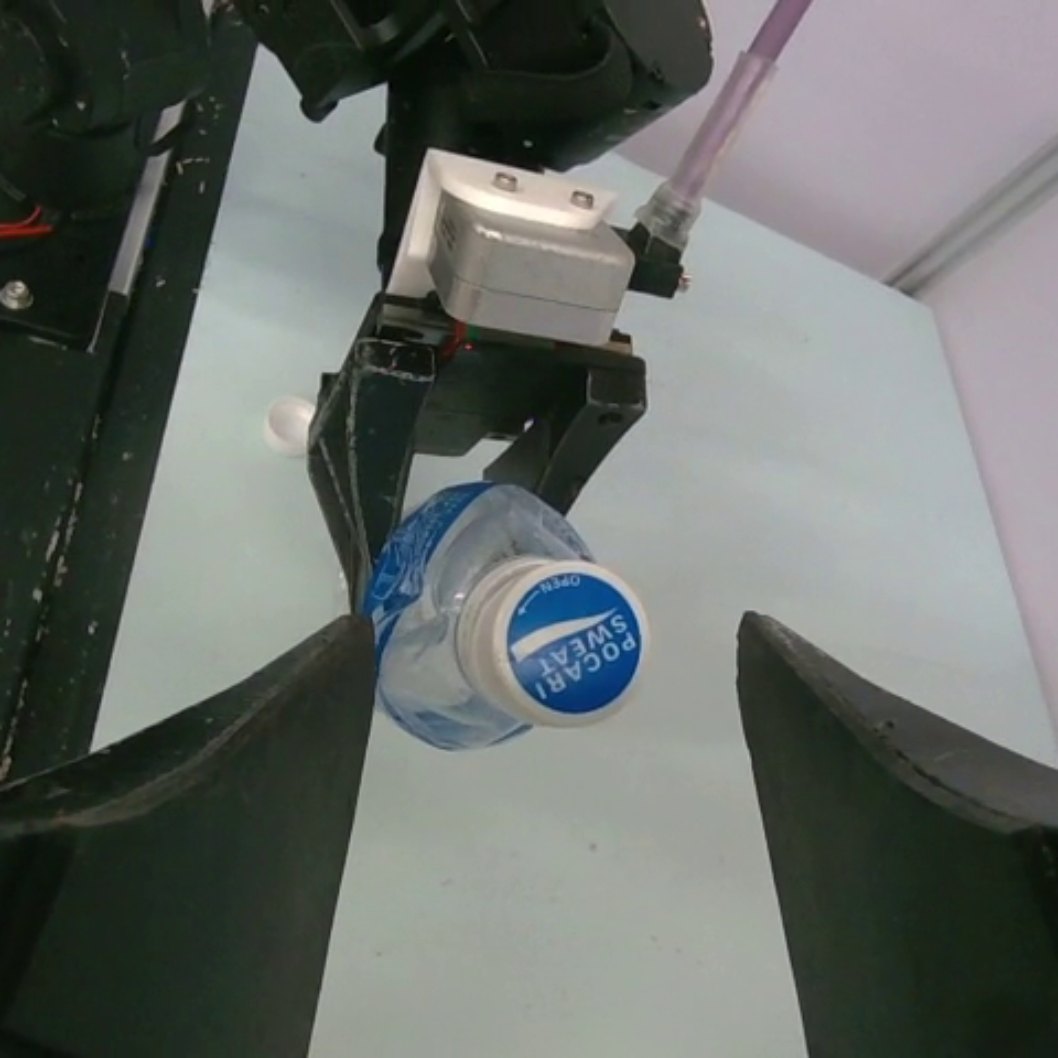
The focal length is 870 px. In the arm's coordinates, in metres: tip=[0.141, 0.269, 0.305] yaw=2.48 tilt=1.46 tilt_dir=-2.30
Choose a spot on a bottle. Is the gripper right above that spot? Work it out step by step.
Bottle: pixel (510, 638)
Where the gripper would land: (553, 631)
Gap right in the image ≈ -0.007 m
Gap up in the image ≈ -0.003 m
Image right, in the arm's axes = (cos(yaw), sin(yaw)) = (cos(2.48), sin(2.48)) = (-0.789, 0.614)
Image up, in the arm's axes = (-sin(yaw), cos(yaw)) = (-0.614, -0.789)
Move = gap right * image right + gap up * image up = -0.007 * (-0.789, 0.614) + (-0.003) * (-0.614, -0.789) = (0.007, -0.002) m
New position = tip + move = (0.141, 0.269) + (0.007, -0.002) = (0.148, 0.267) m
Length of the move = sqrt(0.007^2 + (-0.002)^2) = 0.007 m
Lined up (within 0.02 m)? 0.007 < 0.02, so yes
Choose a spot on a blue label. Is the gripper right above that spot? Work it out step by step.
Blue label: pixel (574, 633)
Where the gripper would land: (553, 631)
Gap right in the image ≈ 0.003 m
Gap up in the image ≈ -0.001 m
Image right, in the arm's axes = (cos(yaw), sin(yaw)) = (cos(2.48), sin(2.48)) = (-0.789, 0.614)
Image up, in the arm's axes = (-sin(yaw), cos(yaw)) = (-0.614, -0.789)
Move = gap right * image right + gap up * image up = 0.003 * (-0.789, 0.614) + (-0.001) * (-0.614, -0.789) = (-0.002, 0.003) m
New position = tip + move = (0.141, 0.269) + (-0.002, 0.003) = (0.139, 0.272) m
Length of the move = sqrt((-0.002)^2 + 0.003^2) = 0.004 m
Lined up (within 0.02 m)? 0.004 < 0.02, so yes
